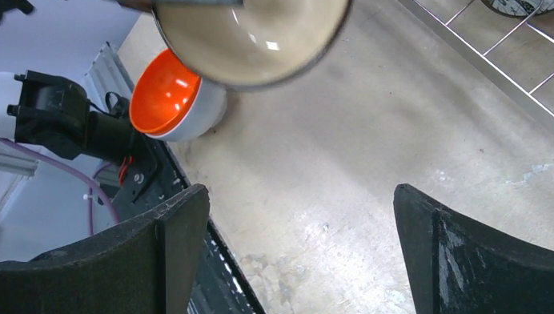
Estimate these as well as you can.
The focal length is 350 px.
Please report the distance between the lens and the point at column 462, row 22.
The range from the camera to the point at column 462, row 22 is 0.272 meters.

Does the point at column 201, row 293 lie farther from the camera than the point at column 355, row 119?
yes

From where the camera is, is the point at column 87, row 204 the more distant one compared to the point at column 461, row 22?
yes

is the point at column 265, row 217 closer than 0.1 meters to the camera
no

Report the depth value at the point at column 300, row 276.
The depth of the point at column 300, row 276 is 0.304 meters.

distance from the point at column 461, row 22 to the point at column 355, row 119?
A straight line from the point at column 461, row 22 to the point at column 355, row 119 would be 0.118 meters long.

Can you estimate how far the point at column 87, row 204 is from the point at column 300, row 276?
The point at column 300, row 276 and the point at column 87, row 204 are 0.408 meters apart.

